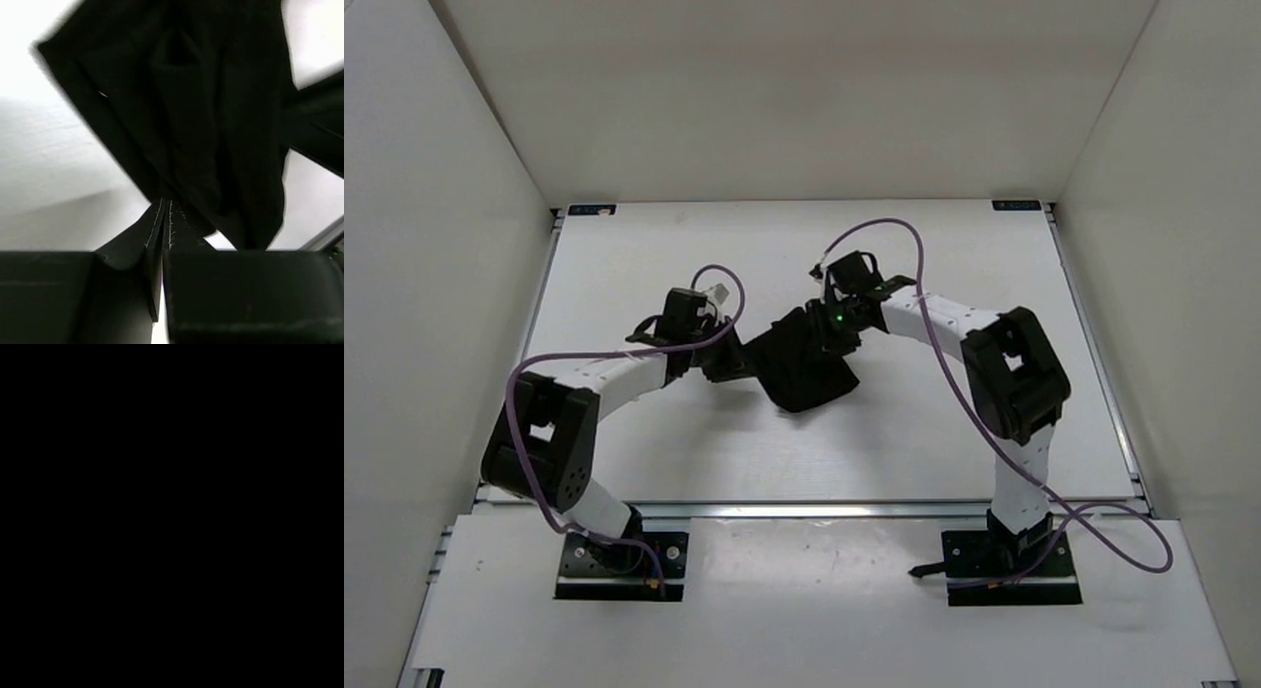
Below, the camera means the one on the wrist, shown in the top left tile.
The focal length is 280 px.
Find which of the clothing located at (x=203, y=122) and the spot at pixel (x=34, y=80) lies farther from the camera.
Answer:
The clothing located at (x=203, y=122) is further away.
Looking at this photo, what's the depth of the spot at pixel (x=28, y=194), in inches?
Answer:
I'd say 6.1 inches.
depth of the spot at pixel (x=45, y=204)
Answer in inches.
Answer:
6.4 inches from the camera.
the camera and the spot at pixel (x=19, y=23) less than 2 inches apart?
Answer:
no
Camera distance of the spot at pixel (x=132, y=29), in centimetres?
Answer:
It's 14.8 centimetres away.
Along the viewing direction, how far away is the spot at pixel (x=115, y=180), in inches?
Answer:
Estimated at 7.4 inches.
